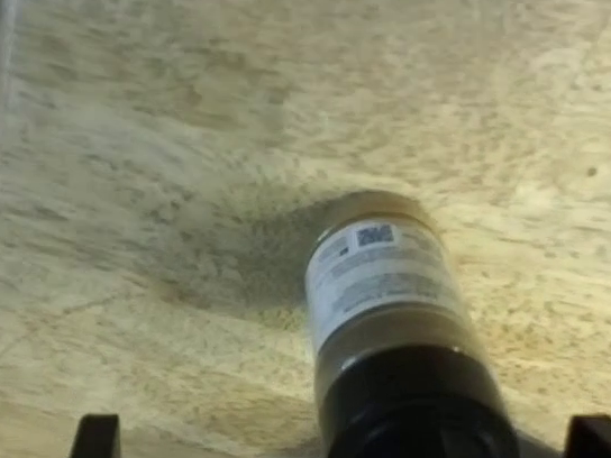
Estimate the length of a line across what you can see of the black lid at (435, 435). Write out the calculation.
Real span ≈ 4.0 cm
Endpoints: (327, 449), (510, 426)
Span in pixels = √((510 − 327)² + (449 − 426)²) = 184 px
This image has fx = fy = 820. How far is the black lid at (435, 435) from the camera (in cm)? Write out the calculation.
Distance = focal length × real span ÷ span in pixels = 820 × 4.0 ÷ 184 = 17.8 cm
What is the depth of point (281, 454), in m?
0.32
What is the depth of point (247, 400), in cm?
30.4
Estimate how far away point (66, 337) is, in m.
0.29
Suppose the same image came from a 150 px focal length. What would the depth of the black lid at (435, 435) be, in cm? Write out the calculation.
Distance = focal length × real span ÷ span in pixels = 150 × 4.0 ÷ 184 = 3.3 cm
